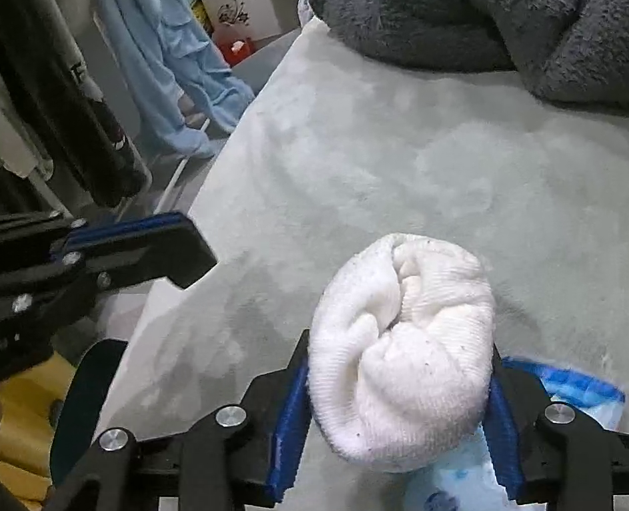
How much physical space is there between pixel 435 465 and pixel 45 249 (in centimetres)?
17.4

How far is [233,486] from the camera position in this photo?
0.223 feet

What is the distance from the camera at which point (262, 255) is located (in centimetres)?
23.6

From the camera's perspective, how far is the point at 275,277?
221 mm

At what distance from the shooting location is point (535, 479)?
0.06 m

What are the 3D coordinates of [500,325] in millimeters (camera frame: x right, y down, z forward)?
(77, 31, 158)

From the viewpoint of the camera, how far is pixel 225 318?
217 millimetres

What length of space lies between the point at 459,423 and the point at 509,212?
0.14 metres

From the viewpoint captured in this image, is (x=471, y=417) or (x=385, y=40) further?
(x=385, y=40)

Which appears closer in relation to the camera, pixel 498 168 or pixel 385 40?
pixel 498 168

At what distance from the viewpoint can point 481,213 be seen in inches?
7.76

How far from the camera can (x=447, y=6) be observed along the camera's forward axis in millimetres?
254

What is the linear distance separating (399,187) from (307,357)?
149 millimetres

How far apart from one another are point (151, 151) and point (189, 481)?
125.3 cm

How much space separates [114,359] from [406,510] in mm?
488

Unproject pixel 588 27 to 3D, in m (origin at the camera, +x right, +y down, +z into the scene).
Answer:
(0.167, -0.146, 0.184)

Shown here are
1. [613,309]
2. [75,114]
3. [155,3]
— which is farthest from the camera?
[155,3]

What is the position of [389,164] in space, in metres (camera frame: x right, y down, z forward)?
(0.046, -0.056, 0.244)

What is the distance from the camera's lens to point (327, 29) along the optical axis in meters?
0.45

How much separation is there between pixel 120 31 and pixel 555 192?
108.5cm

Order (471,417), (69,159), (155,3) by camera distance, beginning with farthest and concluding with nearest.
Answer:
(155,3), (69,159), (471,417)

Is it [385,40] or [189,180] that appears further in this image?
[189,180]

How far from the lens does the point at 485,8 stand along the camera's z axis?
0.767 feet
